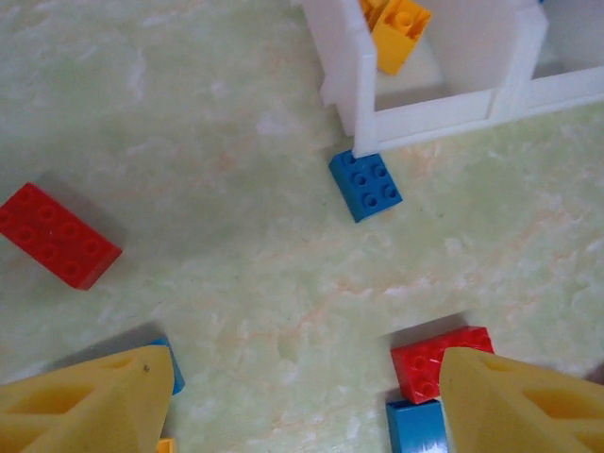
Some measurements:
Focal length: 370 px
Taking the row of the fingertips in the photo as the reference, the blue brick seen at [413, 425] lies below it.
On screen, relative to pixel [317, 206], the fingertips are lower.
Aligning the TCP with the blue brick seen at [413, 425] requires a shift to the right.
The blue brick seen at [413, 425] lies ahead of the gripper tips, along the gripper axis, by 3 inches.
